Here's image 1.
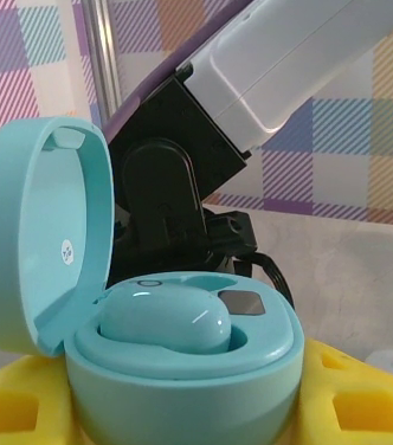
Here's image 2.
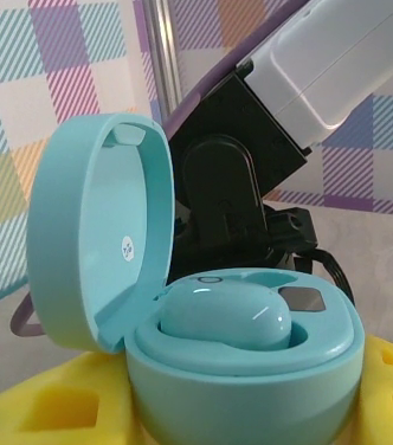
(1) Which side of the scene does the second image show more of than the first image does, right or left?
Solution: Left
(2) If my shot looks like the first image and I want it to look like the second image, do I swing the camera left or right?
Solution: Left
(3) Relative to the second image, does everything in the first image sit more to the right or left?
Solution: Left
